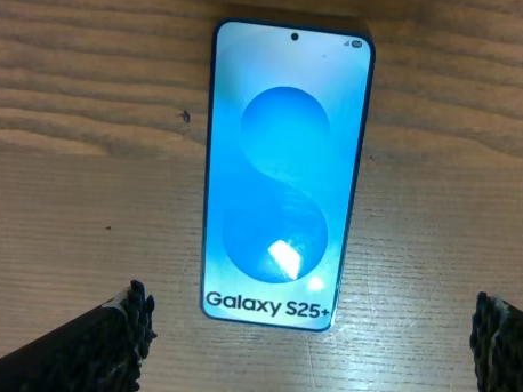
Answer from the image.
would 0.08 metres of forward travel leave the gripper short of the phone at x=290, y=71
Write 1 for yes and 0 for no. 1
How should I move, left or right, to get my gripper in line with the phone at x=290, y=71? Left
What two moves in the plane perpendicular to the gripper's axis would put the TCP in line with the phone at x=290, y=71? Left: 0.011 metres, up: 0.044 metres
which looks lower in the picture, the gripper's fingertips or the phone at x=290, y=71 The gripper's fingertips
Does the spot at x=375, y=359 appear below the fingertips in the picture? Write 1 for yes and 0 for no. 1
